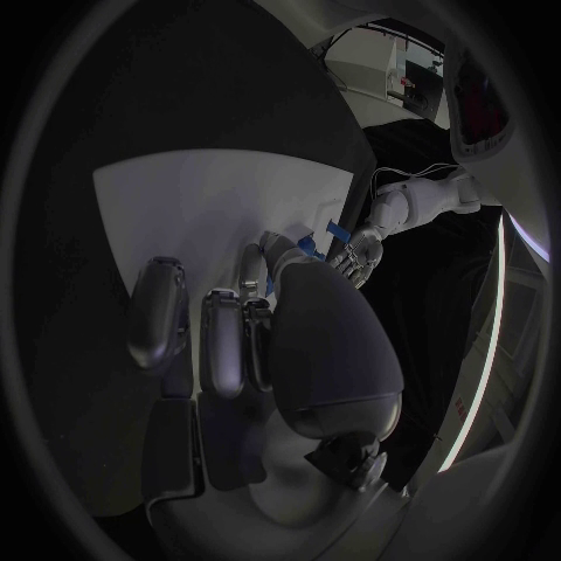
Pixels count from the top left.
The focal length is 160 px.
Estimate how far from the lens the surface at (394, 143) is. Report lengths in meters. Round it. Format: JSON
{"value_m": 0.82}

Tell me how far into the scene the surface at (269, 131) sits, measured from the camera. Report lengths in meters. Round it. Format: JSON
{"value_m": 0.09}

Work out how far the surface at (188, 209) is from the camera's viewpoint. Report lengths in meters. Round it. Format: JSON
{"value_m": 0.08}

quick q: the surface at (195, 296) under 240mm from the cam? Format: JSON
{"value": true}

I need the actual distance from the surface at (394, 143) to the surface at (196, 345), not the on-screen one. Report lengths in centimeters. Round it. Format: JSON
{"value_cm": 148}

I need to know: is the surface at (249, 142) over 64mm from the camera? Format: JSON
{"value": true}

